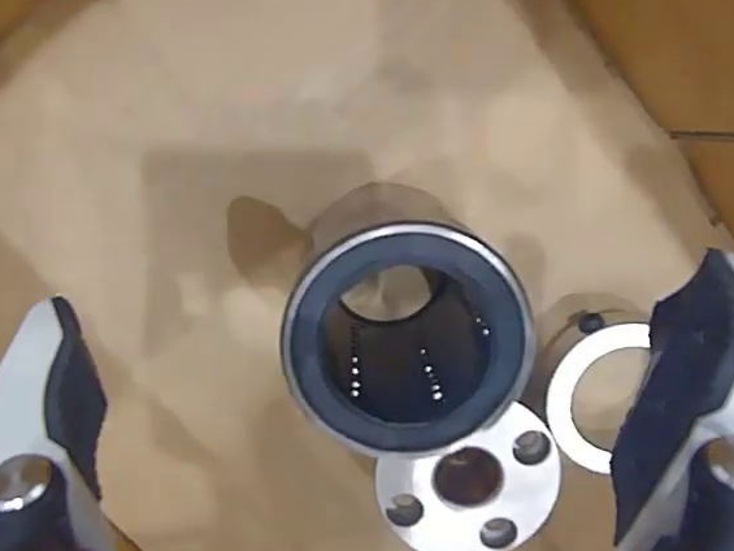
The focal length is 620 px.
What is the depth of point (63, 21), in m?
0.168
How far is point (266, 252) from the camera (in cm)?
18.7
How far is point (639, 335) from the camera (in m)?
0.184
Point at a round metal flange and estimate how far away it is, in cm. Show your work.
Location: (476, 499)
Edges: (392, 526), (559, 458)
Size in pixels = √((559 − 392)² + (526 − 458)²) = 180 px
Real size ≈ 5.4 cm
Depth = focal length × real size / size in pixels = 620 × 5.4 / 180 = 18.6 cm
